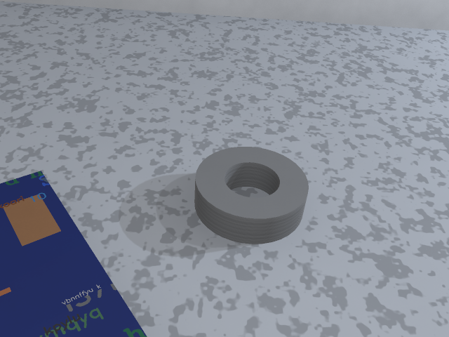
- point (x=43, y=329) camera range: 7 inches
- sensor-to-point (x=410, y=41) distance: 20 inches
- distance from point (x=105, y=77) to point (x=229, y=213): 8 inches
